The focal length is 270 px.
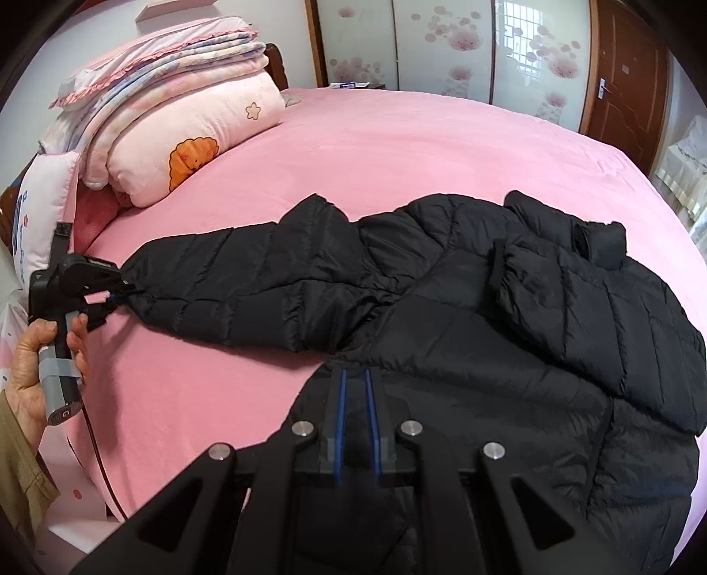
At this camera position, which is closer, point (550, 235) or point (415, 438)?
point (415, 438)

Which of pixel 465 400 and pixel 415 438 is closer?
pixel 415 438

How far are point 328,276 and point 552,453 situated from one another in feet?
0.756

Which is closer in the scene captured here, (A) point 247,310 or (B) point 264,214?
(A) point 247,310

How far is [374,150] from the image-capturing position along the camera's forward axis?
1.750 ft

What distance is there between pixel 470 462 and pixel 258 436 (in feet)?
0.641

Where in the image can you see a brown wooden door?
(627, 74)

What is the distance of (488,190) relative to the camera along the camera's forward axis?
1.314ft

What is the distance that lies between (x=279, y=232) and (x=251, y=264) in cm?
4.7

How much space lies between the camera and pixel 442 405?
17.0cm

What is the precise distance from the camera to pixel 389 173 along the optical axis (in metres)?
0.453

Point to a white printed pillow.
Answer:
[42,207]

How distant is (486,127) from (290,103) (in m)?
0.952

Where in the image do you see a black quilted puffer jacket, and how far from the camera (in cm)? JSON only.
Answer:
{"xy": [552, 309], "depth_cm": 18.1}

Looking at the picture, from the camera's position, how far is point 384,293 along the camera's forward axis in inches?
9.36

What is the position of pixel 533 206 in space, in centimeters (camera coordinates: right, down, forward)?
(24.1, -13.1, 29.0)

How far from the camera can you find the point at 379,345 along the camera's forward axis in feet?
0.675

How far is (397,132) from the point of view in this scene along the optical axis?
60.9 cm

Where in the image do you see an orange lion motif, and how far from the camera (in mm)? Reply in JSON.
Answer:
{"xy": [191, 159], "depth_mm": 558}

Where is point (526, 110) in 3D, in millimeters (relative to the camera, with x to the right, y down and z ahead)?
(1213, -1372, 1252)

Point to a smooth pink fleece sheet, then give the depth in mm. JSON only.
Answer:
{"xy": [397, 146], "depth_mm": 537}

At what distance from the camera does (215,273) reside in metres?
0.281
